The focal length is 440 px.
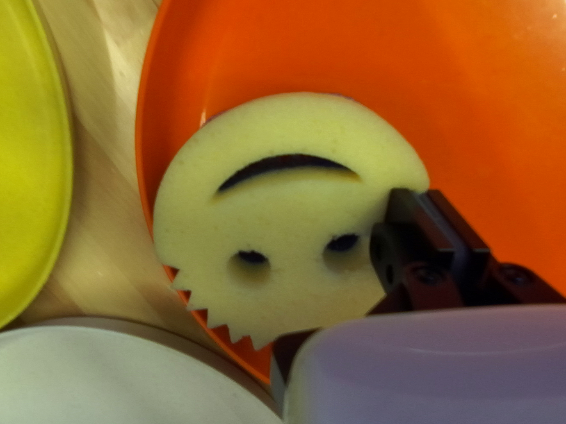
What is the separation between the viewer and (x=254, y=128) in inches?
5.60

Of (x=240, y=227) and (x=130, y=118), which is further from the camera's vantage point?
(x=130, y=118)

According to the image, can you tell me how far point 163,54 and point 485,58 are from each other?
0.393 feet

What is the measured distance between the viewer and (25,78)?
0.591 feet

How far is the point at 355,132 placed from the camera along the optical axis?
14.4 cm

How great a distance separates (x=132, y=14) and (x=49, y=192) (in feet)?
0.297

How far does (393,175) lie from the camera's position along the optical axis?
0.496ft

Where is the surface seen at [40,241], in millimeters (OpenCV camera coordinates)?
(-120, 15, 206)

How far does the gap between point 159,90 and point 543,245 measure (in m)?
0.173

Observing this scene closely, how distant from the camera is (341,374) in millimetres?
71

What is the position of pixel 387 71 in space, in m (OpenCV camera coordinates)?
(0.040, -0.054, 0.176)

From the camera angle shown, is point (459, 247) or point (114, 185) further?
point (114, 185)

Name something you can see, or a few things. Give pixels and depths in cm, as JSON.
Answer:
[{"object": "sponge", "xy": [280, 149], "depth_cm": 14.6}]

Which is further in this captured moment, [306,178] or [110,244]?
[110,244]

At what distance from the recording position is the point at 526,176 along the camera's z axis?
0.190 metres

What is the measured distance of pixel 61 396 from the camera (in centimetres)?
24.5

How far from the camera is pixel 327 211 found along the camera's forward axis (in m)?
0.157

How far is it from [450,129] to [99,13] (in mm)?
149
